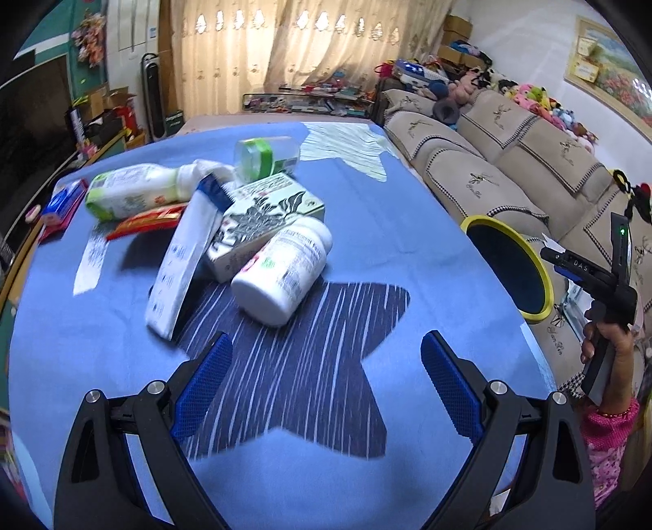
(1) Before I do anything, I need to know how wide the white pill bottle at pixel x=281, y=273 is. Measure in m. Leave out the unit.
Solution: 0.044
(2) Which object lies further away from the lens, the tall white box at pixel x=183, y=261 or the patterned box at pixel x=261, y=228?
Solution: patterned box
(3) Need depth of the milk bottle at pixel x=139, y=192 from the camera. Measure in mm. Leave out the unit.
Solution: 196
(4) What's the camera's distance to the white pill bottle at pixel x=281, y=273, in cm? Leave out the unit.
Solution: 16.1
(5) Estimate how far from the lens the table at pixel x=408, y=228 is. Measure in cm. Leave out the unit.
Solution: 27.5
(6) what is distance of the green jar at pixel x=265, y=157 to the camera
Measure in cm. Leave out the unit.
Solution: 25.5
